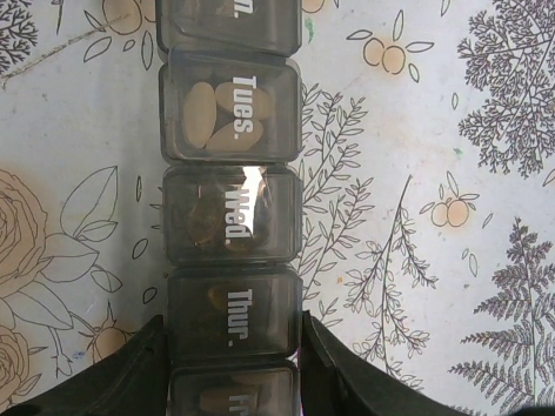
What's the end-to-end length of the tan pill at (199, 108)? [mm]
It measures roughly 17mm.
